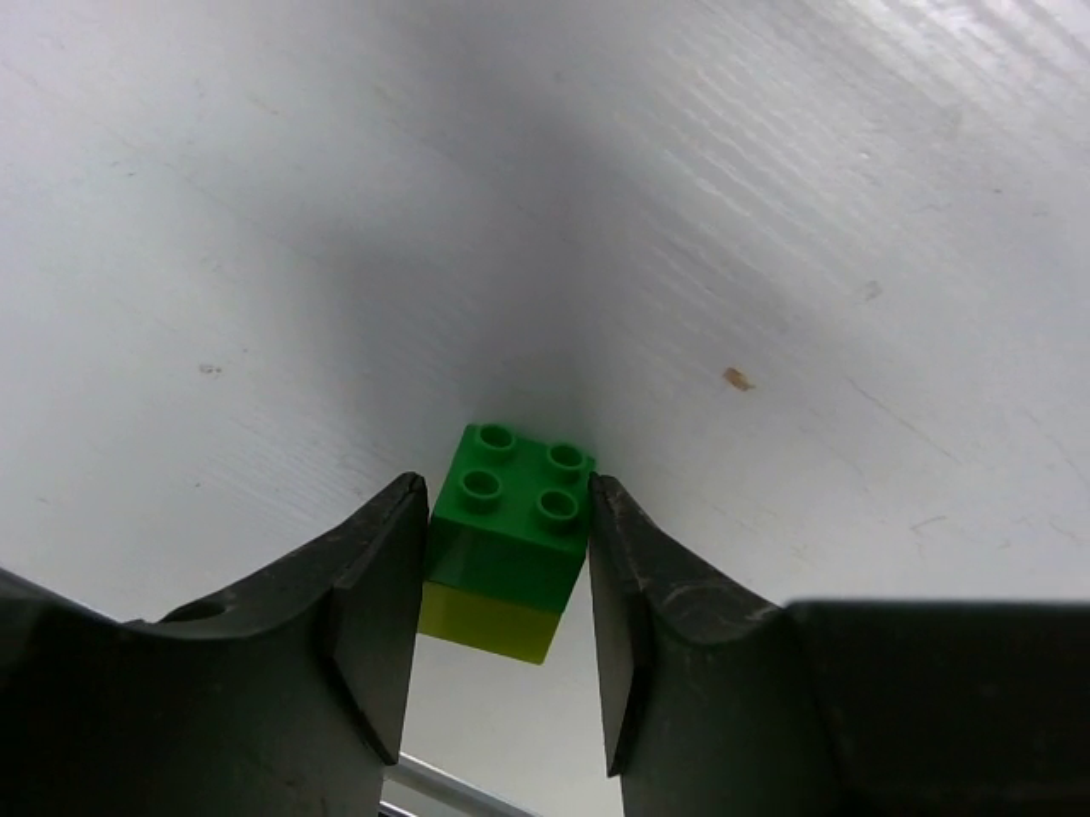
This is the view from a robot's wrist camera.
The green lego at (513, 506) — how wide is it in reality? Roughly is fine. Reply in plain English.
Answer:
0.03 meters wide.
